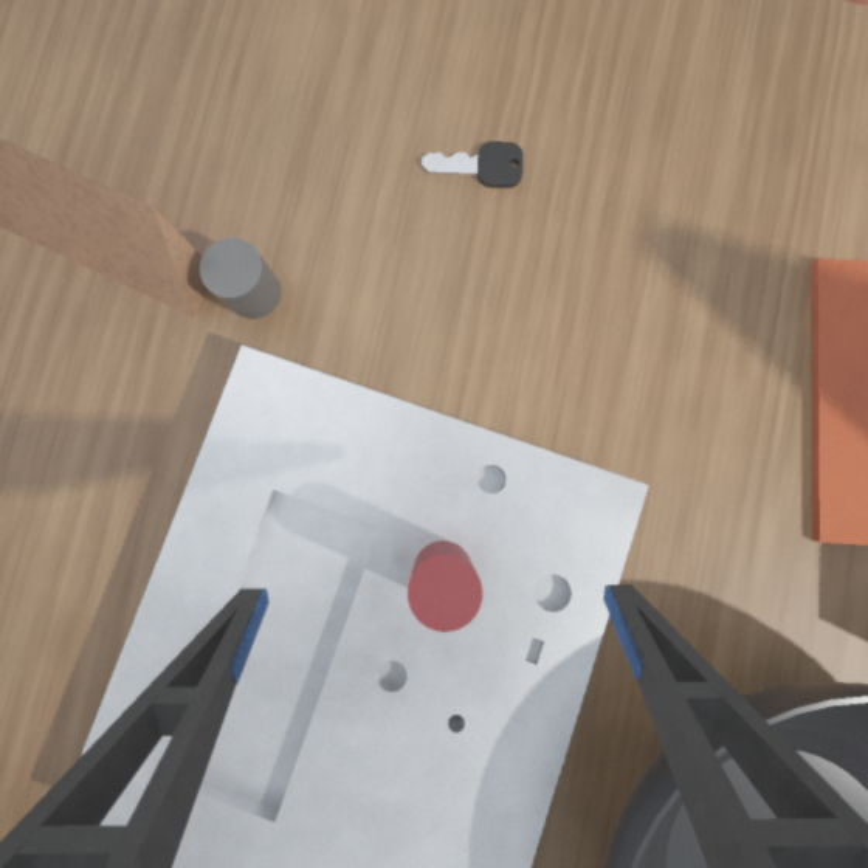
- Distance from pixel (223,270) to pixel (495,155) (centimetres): 12 centimeters
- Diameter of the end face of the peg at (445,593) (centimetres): 2 centimeters
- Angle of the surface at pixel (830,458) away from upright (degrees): 90 degrees
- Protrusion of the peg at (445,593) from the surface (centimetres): 4 centimeters
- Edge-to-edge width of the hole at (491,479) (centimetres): 1 centimeter
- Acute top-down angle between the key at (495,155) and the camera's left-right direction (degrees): 2 degrees
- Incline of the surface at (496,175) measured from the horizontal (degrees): 2 degrees
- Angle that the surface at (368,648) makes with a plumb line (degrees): 90 degrees
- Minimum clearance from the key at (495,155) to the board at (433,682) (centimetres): 9 centimeters
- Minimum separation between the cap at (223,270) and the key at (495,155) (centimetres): 7 centimeters
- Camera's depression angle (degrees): 84 degrees
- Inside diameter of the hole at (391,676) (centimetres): 1 centimeter
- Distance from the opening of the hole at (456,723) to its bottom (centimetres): 1 centimeter
